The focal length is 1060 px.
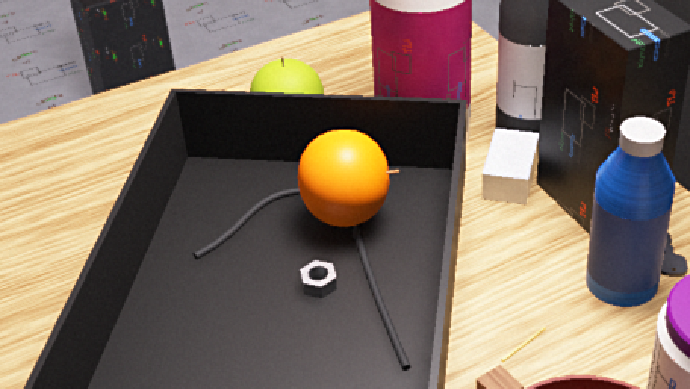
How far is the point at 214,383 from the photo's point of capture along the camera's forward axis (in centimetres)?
77.2

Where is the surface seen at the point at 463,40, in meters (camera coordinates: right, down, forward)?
(0.101, -0.131, 0.900)

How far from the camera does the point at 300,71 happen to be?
0.977m

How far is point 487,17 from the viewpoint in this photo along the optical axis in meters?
2.925

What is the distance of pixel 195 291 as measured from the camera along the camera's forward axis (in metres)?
0.847

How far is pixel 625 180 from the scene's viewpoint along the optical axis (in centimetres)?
74.4

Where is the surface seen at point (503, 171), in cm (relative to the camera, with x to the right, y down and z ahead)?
(13.4, -1.9, 89.6)

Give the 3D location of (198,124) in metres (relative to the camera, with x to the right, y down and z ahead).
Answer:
(-0.130, -0.062, 0.958)

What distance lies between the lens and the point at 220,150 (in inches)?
38.31

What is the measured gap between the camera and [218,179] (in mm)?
956

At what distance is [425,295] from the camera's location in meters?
0.827

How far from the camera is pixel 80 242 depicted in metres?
0.905
